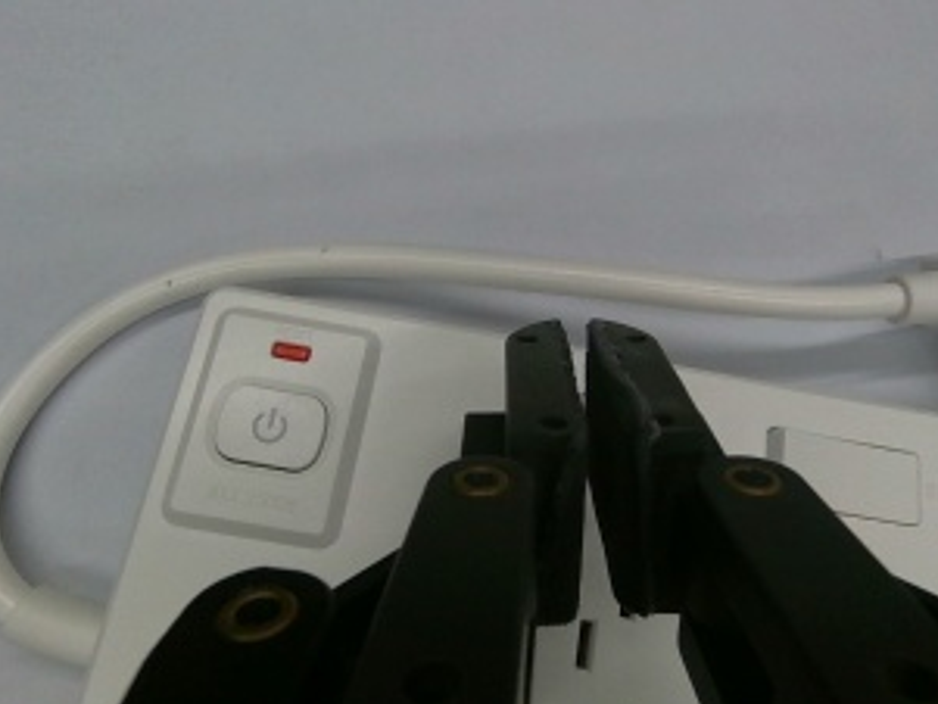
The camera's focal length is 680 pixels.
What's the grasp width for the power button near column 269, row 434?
Approximately 1.7 centimetres.
